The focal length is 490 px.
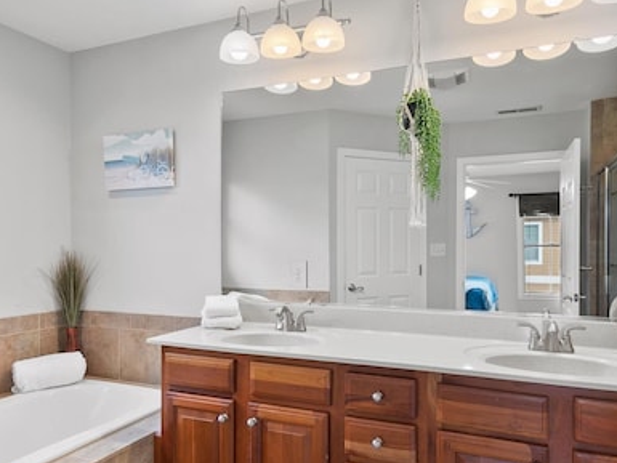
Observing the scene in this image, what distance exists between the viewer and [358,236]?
229 centimetres

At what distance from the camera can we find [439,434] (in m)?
1.61

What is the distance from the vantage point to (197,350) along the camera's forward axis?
1.99 meters

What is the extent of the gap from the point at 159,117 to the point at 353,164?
1.16 meters

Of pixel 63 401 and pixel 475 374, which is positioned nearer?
pixel 475 374

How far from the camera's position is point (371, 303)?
2266 mm

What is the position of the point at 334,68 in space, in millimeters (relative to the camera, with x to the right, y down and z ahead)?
(117, -772, 2357)

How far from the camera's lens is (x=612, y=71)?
1941mm

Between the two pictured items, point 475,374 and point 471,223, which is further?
point 471,223

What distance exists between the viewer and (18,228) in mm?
2628

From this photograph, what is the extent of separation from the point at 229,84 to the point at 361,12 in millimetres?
737

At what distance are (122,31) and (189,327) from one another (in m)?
1.66

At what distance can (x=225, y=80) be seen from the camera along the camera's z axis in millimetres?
2556

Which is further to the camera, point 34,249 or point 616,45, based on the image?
point 34,249

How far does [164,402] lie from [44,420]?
3.04 ft

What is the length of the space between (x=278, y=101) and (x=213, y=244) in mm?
802

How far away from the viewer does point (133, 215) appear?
2772mm

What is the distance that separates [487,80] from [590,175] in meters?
0.56

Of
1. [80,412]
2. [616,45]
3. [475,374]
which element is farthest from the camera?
[80,412]

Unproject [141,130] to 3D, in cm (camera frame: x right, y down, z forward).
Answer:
(-95, -57, 275)

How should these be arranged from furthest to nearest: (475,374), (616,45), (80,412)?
(80,412)
(616,45)
(475,374)

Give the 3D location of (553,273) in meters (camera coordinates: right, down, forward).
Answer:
(1.00, 0.17, 2.02)

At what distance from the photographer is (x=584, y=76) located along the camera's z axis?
77.9 inches
